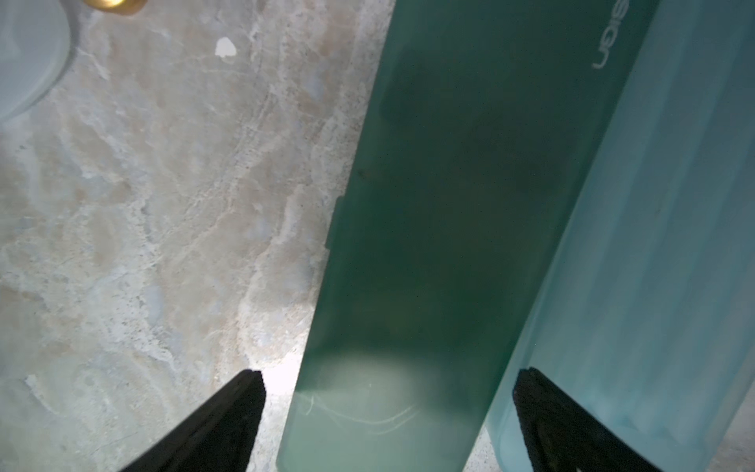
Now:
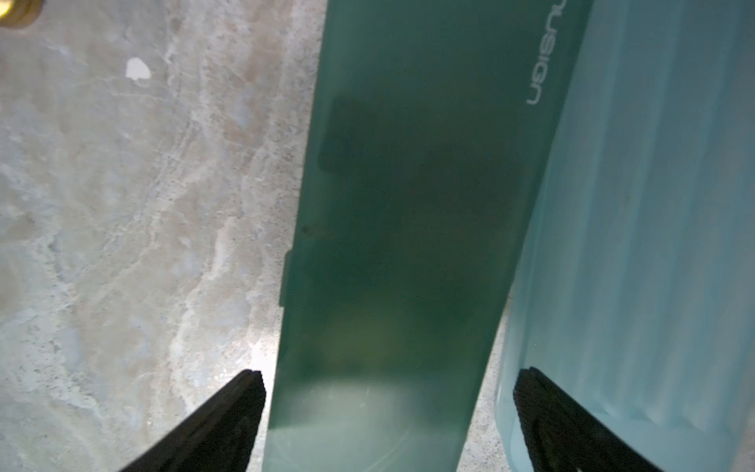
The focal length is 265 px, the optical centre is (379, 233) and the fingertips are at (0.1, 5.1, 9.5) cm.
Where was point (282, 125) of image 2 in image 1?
[351, 96]
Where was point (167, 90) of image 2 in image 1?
[250, 66]
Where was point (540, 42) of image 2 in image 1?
[613, 6]
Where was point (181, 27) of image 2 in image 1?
[265, 7]
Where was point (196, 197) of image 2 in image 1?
[269, 165]
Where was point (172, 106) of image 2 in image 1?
[253, 80]
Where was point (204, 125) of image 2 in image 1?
[281, 97]
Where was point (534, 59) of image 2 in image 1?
[605, 23]
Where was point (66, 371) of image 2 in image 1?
[148, 325]
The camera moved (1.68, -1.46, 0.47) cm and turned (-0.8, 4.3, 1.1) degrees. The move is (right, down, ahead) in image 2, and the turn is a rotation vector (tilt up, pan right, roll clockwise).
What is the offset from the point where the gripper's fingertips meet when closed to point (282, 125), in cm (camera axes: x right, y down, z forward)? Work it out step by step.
Same point in image 1: (351, 96)
Lens distortion: small
Without the rotation = (351, 96) rotated by (0.8, -4.3, -1.1) degrees = (328, 90)
Disparity in x = 328 − 282 = 46 px
Pixels from centre = 328 − 379 = -51 px
Depth = (focal length × move right − pixels from centre × move ahead) / disparity = (265 × 1.68 − (-51) × 0.47) / 46 = (445.2 − (-23.97)) / 46 = 469.17 / 46 = 10.2 cm
Right of the camera ≈ -3.8 cm
Down from the camera ≈ -3.9 cm
Offset = (right, down, depth) − fingertips = (-3.8, -3.9, 10.2) − (0.1, 5.1, 9.5) = (-3.9, -9.0, 0.7) cm
Between the fingers? no
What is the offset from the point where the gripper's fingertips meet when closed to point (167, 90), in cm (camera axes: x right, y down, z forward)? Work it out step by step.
Same point in image 1: (250, 66)
Lens distortion: small
Without the rotation = (250, 66) rotated by (0.8, -4.3, -1.1) degrees = (220, 57)
Disparity in x = 220 − 167 = 53 px
Pixels from centre = 220 − 379 = -159 px
Depth = (focal length × move right − pixels from centre × move ahead) / disparity = (265 × 1.68 − (-159) × 0.47) / 53 = (445.2 − (-74.73)) / 53 = 519.93 / 53 = 9.8 cm
Right of the camera ≈ -7.9 cm
Down from the camera ≈ -5.0 cm
Offset = (right, down, depth) − fingertips = (-7.9, -5.0, 9.8) − (0.1, 5.1, 9.5) = (-8.0, -10.1, 0.3) cm
Between the fingers? no
